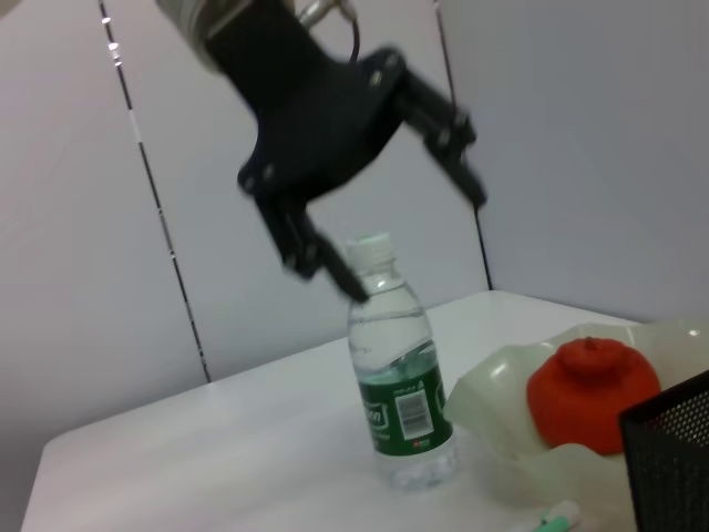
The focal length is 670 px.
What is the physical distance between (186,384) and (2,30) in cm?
45.2

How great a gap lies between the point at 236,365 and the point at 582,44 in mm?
546

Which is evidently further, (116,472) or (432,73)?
(432,73)

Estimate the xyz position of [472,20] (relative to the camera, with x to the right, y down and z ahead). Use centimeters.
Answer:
(13.2, -29.7, 81.2)

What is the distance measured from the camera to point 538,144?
0.762m

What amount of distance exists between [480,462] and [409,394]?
0.281 feet

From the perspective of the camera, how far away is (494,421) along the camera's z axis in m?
0.485

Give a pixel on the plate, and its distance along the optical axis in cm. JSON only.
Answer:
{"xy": [504, 416], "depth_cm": 49.7}

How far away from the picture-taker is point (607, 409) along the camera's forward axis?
44.5cm

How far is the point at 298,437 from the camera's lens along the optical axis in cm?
60.9

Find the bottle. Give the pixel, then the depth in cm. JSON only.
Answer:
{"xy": [399, 382], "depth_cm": 45.2}

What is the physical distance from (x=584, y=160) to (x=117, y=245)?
53.6cm

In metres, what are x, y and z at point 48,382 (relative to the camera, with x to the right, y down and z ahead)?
(-0.366, 0.135, 0.791)

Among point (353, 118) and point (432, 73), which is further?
point (432, 73)

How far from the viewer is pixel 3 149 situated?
0.748 m

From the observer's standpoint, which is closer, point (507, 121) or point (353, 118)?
point (353, 118)

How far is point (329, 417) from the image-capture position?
2.084 feet

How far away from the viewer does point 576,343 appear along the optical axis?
1.532ft

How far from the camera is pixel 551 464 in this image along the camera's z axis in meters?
0.380

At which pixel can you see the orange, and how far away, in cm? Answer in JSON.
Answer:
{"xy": [593, 392], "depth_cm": 45.3}
